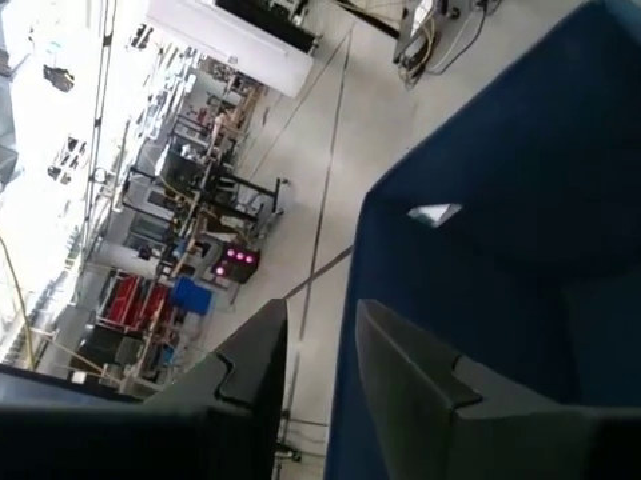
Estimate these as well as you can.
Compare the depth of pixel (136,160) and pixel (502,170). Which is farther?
Pixel (136,160)
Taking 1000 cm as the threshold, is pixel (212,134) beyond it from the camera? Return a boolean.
False
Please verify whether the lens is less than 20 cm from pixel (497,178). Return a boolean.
False
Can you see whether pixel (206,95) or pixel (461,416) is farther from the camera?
Pixel (206,95)
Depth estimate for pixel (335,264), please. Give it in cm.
341 cm
